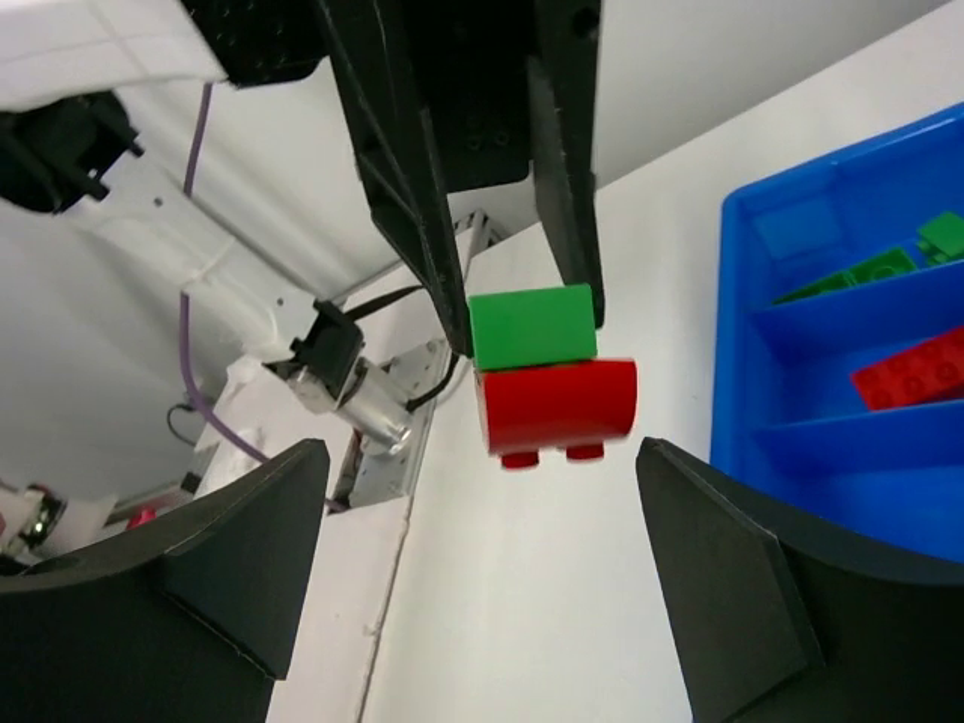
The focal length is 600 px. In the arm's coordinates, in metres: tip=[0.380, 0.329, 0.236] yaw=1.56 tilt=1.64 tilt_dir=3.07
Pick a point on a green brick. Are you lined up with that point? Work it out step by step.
Green brick: at (536, 327)
Where the gripper would land if it went straight down: (794, 702)
Error right in the image ≈ 0.024 m (measured in the arm's xy plane; from this camera angle, the point appears left of the landing spot)
Error up in the image ≈ 0.027 m
Image right, in the arm's axes = (cos(yaw), sin(yaw)) = (cos(1.56), sin(1.56)) = (0.011, 1.000)
Image up, in the arm's axes = (-sin(yaw), cos(yaw)) = (-1.000, 0.011)
Move = error right * image right + error up * image up = 0.024 * (0.011, 1.000) + 0.027 * (-1.000, 0.011) = (-0.027, 0.024) m
Goal = tip + move = (0.380, 0.329) + (-0.027, 0.024) = (0.353, 0.353) m
Length of the move = sqrt((-0.027)^2 + 0.024^2) = 0.036 m
Lined up (within 0.02 m)? 0.036 >= 0.02, so no
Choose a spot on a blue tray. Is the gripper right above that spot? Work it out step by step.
Blue tray: at (794, 430)
Where the gripper would land if it went straight down: (794, 702)
Error right in the image ≈ 0.059 m
Error up in the image ≈ 0.102 m
Image right, in the arm's axes = (cos(yaw), sin(yaw)) = (cos(1.56), sin(1.56)) = (0.011, 1.000)
Image up, in the arm's axes = (-sin(yaw), cos(yaw)) = (-1.000, 0.011)
Move = error right * image right + error up * image up = 0.059 * (0.011, 1.000) + 0.102 * (-1.000, 0.011) = (-0.101, 0.060) m
Goal = tip + move = (0.380, 0.329) + (-0.101, 0.060) = (0.279, 0.389) m
Length of the move = sqrt((-0.101)^2 + 0.060^2) = 0.117 m
Lined up (within 0.02 m)? 0.117 >= 0.02, so no
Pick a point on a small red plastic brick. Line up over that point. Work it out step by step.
Small red plastic brick: at (570, 407)
Where the gripper would land if it went straight down: (794, 702)
Error right in the image ≈ 0.031 m (measured in the arm's xy plane; from this camera angle, the point appears left of the landing spot)
Error up in the image ≈ -0.008 m (measured in the arm's xy plane; from this camera angle, the point appears above the landing spot)
Image right, in the arm's axes = (cos(yaw), sin(yaw)) = (cos(1.56), sin(1.56)) = (0.011, 1.000)
Image up, in the arm's axes = (-sin(yaw), cos(yaw)) = (-1.000, 0.011)
Move = error right * image right + error up * image up = 0.031 * (0.011, 1.000) + (-0.008) * (-1.000, 0.011) = (0.008, 0.031) m
Goal = tip + move = (0.380, 0.329) + (0.008, 0.031) = (0.388, 0.360) m
Length of the move = sqrt(0.008^2 + 0.031^2) = 0.032 m
Lined up to begin with (within 0.02 m)? 0.032 >= 0.02, so no
